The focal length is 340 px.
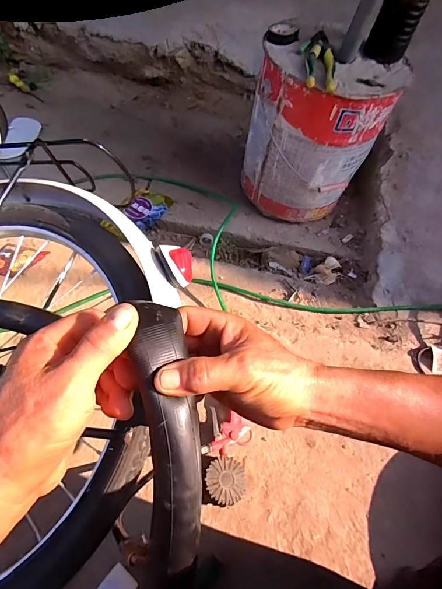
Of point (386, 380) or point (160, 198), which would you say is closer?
point (386, 380)

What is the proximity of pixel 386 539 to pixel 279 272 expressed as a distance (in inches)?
21.76

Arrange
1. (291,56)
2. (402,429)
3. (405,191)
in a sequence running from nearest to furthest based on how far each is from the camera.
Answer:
(402,429) < (291,56) < (405,191)

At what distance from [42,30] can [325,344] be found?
1306mm

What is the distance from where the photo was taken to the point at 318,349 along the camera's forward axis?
0.706 metres

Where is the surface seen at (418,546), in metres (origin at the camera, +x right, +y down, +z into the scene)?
(0.311, 0.396, 0.533)

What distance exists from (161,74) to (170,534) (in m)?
1.244

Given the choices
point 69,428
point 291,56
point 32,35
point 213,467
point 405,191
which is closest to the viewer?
point 69,428

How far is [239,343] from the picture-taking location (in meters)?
0.260

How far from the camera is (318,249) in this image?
843 millimetres

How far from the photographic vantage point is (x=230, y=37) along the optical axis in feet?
3.429

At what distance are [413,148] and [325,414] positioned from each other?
2.803ft

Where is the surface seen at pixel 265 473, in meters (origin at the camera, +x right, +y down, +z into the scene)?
(0.075, 0.306, 0.581)

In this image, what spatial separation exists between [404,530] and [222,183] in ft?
2.726

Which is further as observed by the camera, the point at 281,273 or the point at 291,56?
the point at 281,273

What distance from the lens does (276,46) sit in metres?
0.638

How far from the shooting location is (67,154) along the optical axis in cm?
86.1

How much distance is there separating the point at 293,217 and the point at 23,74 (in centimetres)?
105.6

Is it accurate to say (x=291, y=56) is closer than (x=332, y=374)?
No

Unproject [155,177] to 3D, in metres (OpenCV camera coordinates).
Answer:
(-0.182, -0.327, 0.949)

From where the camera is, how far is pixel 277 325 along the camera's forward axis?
0.740m

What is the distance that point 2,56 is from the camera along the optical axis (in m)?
1.158

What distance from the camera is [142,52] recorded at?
1055 mm
